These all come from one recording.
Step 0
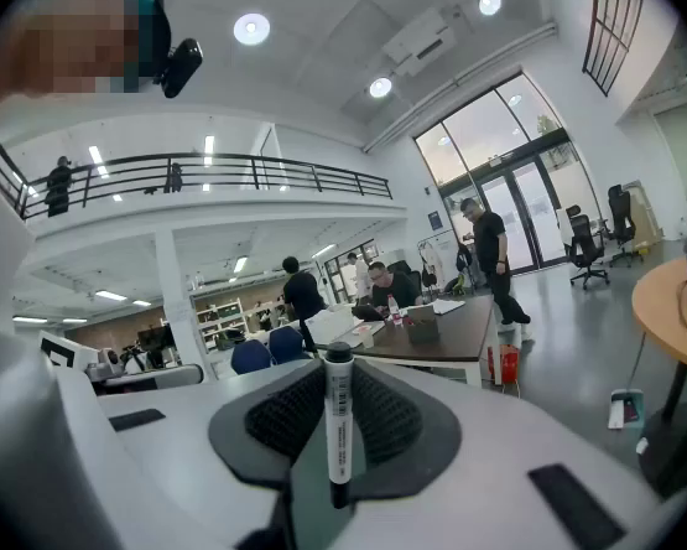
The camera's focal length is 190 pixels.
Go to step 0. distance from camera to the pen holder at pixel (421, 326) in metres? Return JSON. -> {"value_m": 0.99}
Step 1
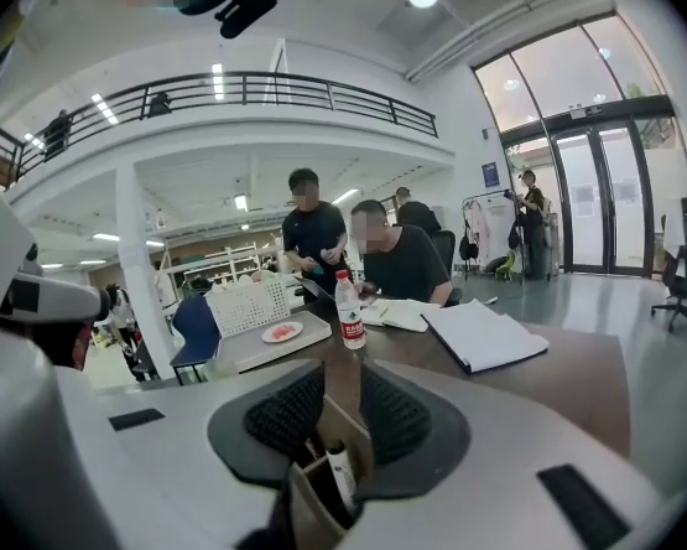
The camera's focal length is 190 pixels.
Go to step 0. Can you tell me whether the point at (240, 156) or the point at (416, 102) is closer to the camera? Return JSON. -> {"value": "point at (240, 156)"}
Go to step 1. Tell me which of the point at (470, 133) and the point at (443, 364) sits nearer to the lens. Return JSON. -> {"value": "point at (443, 364)"}
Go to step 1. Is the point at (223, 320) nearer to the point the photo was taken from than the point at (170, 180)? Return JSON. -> {"value": true}
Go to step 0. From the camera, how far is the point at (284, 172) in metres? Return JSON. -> {"value_m": 3.32}
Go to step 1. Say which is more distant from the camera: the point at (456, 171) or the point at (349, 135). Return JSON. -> {"value": "point at (456, 171)"}
